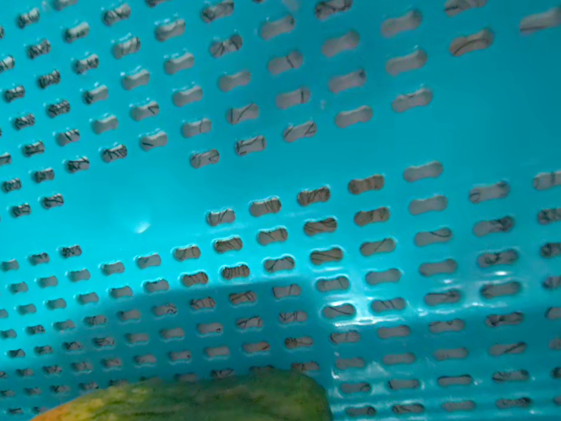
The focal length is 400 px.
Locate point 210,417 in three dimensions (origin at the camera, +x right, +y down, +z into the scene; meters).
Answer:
(-0.021, 0.058, 0.115)

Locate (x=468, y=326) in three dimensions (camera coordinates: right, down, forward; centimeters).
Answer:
(5.5, 3.3, 12.6)

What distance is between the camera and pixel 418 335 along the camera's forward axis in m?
0.129

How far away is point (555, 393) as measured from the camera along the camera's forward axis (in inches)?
4.99

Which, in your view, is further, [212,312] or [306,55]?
[212,312]

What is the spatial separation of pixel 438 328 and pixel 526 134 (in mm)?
56

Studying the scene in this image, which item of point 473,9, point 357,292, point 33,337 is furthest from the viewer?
point 33,337

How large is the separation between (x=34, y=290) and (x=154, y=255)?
56 millimetres

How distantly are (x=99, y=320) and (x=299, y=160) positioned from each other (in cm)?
9.8

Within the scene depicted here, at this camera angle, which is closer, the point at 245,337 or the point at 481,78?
the point at 481,78

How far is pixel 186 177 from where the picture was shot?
12.8cm

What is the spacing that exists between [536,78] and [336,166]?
5.1cm

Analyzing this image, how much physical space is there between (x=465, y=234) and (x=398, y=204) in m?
0.020

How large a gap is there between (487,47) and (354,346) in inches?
3.44

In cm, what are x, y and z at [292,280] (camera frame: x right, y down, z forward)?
(0.3, 2.1, 13.1)

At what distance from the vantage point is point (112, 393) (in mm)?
132

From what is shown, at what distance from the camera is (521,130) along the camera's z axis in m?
0.111

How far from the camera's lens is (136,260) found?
0.454 feet

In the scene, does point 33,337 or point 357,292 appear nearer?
point 357,292

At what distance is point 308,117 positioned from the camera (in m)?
0.118

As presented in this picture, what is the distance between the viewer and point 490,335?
0.125 meters

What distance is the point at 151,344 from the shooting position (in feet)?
0.479

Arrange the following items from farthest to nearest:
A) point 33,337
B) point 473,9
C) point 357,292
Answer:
point 33,337 > point 357,292 > point 473,9
